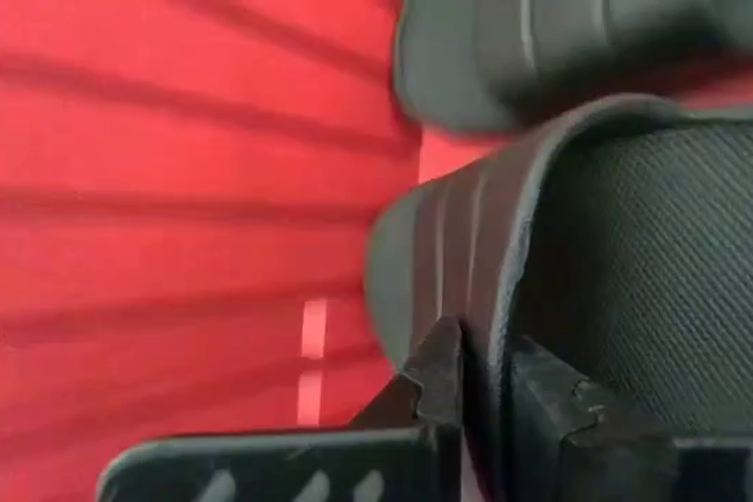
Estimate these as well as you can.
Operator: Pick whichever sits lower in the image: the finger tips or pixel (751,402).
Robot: pixel (751,402)
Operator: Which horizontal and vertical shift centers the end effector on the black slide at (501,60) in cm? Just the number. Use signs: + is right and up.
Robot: (1.3, 6.6)
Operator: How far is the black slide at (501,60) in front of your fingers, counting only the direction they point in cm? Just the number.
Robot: 7.3
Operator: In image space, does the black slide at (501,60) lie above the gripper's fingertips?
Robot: yes
